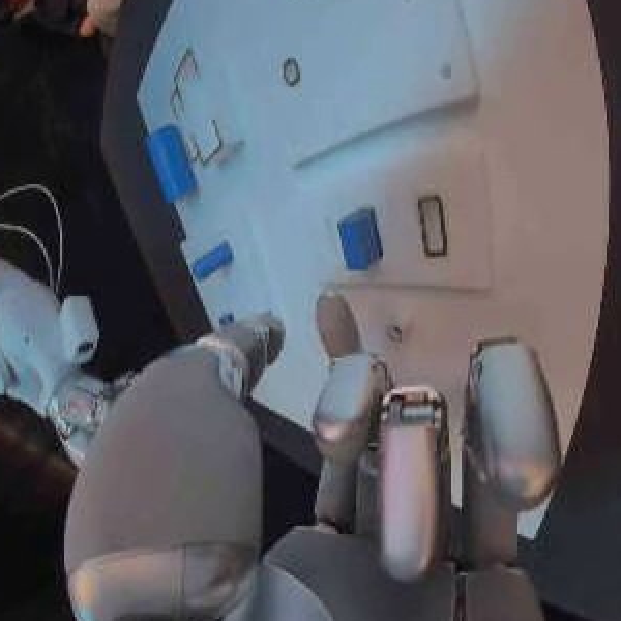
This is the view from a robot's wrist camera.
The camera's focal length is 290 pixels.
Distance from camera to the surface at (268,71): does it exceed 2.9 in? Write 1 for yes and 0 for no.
1
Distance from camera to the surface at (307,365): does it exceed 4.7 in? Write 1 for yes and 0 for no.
1
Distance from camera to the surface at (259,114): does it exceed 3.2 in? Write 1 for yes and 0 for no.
1
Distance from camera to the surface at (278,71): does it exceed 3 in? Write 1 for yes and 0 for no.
1
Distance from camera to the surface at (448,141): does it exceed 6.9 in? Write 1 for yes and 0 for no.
0
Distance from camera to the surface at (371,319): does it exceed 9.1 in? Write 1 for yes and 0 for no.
0
